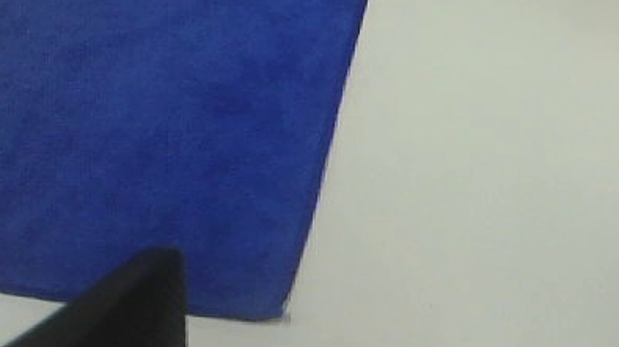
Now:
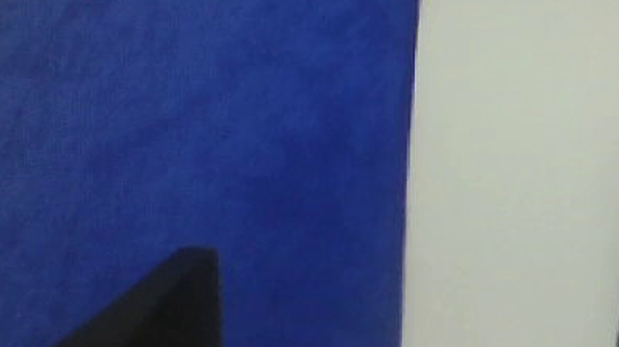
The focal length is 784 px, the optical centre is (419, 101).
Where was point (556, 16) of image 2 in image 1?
[482, 7]
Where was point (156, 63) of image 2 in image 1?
out of view
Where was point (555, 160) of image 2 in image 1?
[466, 103]
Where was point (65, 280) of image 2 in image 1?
[21, 137]
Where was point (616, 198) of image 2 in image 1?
[511, 134]
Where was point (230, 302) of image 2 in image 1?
[173, 170]
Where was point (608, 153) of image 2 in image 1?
[509, 103]
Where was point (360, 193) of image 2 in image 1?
[302, 105]
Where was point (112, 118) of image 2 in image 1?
[90, 23]
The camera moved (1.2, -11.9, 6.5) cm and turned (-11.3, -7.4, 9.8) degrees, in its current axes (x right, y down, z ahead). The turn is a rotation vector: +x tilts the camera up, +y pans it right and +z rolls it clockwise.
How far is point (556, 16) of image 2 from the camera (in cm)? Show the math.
In image 1: (482, 7)
Lens distortion: small
Corrected for the turn = (482, 7) rotated by (11.3, 7.4, -9.8) degrees = (559, -178)
Shift in y = -178 - 16 = -194 px
Pixels from centre = -178 - 101 = -279 px
Depth = (focal length * move down - pixels from centre * move ahead) / shift = (784 * (-11.9) - (-279) * 6.5) / (-194) = (-9329.6 - (-1813.5)) / (-194) = -7516.1 / (-194) = 38.7 cm
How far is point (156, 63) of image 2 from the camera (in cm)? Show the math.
In image 1: out of view, so can't triangulate
Depth ~ 42.1 cm
